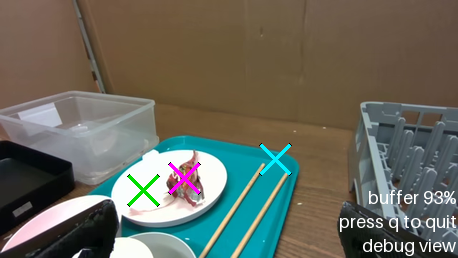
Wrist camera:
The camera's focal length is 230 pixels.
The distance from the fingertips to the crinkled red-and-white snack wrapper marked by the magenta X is ten inches.
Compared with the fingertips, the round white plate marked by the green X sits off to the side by six inches left.
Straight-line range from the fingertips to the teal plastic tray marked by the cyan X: fifteen inches.
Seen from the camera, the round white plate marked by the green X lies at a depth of fifteen inches.
